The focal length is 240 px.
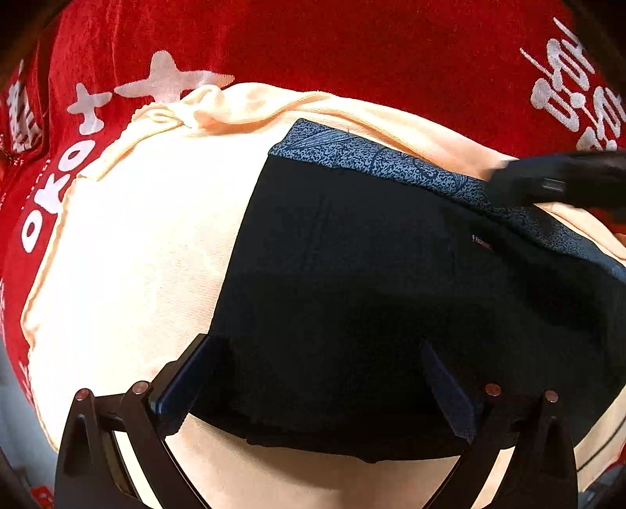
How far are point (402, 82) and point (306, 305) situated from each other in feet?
0.706

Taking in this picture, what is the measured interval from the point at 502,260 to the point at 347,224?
0.115 meters

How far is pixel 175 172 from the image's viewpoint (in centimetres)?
14.5

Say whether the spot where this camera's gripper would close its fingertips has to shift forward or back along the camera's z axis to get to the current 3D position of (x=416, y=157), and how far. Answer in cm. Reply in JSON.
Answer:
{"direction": "forward", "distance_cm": 3.1}

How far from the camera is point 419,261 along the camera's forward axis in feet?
0.439

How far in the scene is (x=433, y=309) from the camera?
12.5 centimetres

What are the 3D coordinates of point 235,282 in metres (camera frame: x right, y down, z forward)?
(-0.045, 0.009, 0.130)

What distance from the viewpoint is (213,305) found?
121 millimetres

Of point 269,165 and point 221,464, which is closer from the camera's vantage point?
point 221,464

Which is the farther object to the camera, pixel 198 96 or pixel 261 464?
pixel 198 96

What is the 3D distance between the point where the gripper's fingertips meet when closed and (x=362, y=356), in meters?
0.030

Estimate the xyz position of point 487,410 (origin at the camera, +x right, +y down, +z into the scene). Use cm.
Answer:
(5.5, 4.6, 5.2)

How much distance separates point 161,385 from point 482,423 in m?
0.111

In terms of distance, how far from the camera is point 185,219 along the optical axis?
13.4 cm

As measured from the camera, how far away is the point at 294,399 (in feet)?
0.370

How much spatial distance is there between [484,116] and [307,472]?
328 mm

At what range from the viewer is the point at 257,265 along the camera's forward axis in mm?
133

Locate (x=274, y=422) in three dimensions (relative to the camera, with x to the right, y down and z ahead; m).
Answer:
(-0.022, 0.084, 0.109)

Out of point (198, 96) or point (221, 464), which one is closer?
point (221, 464)

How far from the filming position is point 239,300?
127mm

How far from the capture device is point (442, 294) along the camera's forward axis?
0.420ft

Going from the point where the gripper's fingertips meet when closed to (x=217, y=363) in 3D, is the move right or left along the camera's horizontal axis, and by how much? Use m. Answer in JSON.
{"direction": "left", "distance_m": 0.052}

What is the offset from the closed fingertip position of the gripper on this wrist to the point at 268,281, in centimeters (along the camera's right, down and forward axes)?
(-2.6, -2.6, 0.1)

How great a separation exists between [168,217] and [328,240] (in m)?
0.105

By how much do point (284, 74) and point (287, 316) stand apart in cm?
21.5
